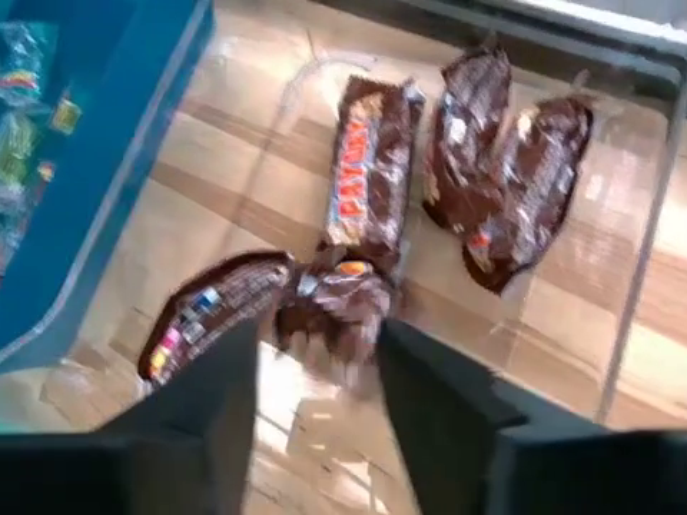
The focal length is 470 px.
Q: Estimate how far the blue bin at (133, 42) sits to the left or right of the gripper tips. Reply in plain English.
A: Best guess: 0.081 m left.
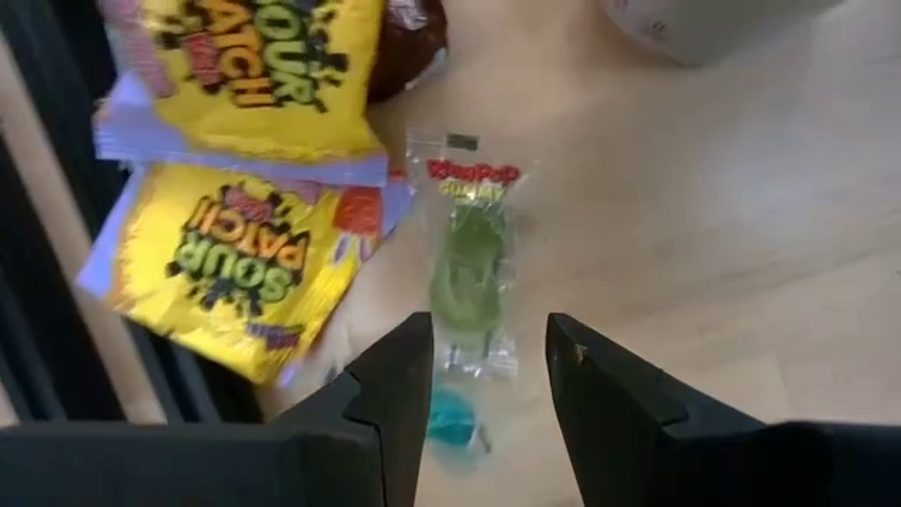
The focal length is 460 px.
Q: Estimate how far the yellow packet at (242, 254) sits to the left or right of the gripper tips. Reply in plain English.
A: Best guess: 0.075 m left.
